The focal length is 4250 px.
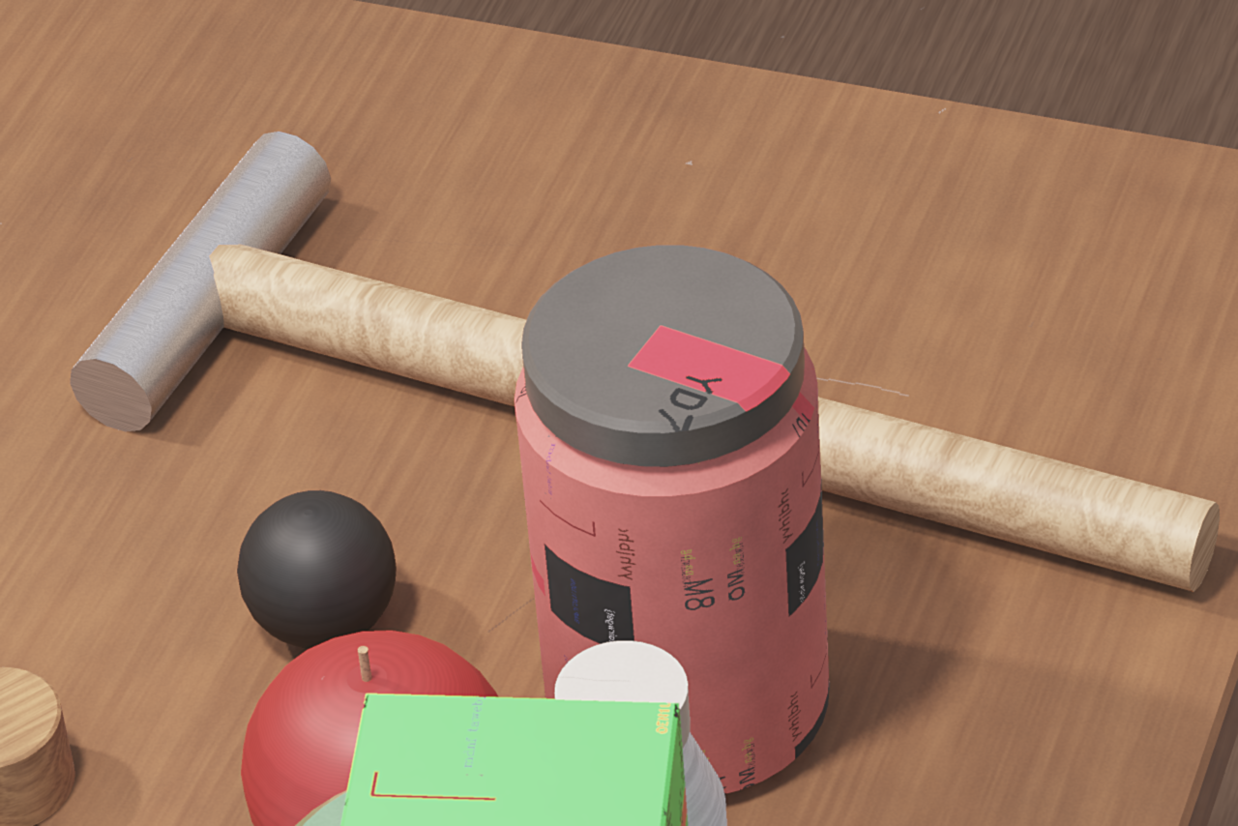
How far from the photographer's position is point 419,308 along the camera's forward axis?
47.91 inches

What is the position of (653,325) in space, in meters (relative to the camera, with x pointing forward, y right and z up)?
(1.040, 0.008, 0.021)

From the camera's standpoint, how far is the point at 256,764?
41.66 inches

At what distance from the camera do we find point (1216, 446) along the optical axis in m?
1.192

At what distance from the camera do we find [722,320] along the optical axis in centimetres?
104.0

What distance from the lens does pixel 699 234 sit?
4.176 feet

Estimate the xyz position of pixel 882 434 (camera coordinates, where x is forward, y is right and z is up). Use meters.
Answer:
(1.166, 0.072, -0.006)

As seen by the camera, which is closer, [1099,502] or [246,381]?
[1099,502]

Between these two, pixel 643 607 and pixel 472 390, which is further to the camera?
pixel 472 390

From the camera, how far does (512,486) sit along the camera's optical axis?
1197 mm

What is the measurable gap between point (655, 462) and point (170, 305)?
0.249m

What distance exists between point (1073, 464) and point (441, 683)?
202mm

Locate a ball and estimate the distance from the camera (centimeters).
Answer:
[316, 568], 112.4 centimeters

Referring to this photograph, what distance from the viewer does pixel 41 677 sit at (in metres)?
1.116

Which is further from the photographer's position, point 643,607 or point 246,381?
point 246,381

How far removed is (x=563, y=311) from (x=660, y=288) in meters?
0.025

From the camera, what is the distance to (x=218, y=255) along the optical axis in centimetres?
123.9

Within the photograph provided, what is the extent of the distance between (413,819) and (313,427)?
1.402 ft
